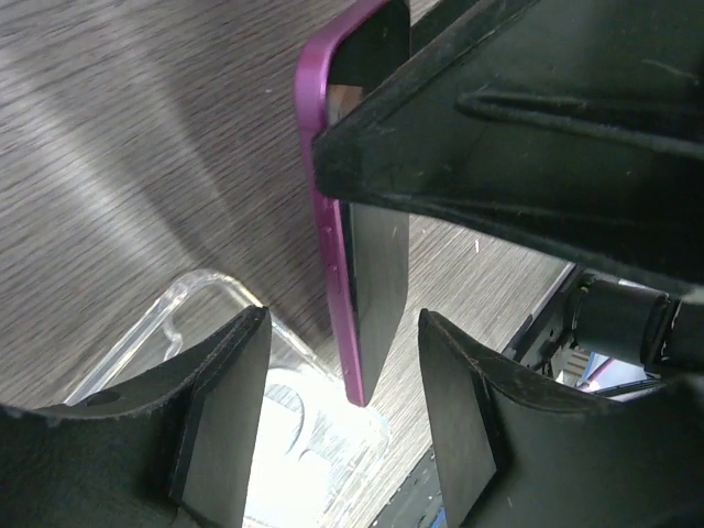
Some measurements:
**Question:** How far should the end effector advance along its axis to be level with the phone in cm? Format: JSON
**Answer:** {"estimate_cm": 2.3}

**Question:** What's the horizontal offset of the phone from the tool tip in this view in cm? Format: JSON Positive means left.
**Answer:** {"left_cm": -0.5}

